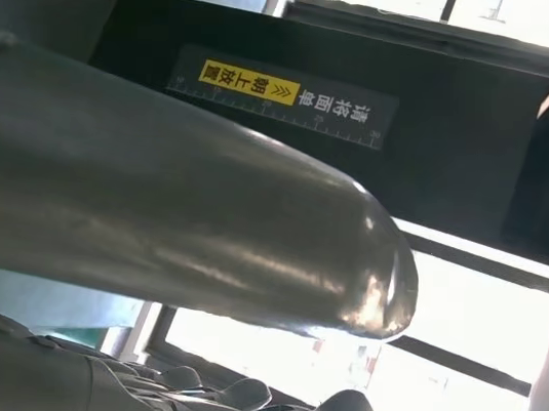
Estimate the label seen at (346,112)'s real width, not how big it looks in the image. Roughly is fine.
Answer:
I'd estimate 5 cm.
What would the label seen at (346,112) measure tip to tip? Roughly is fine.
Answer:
Best guess, 20 cm.
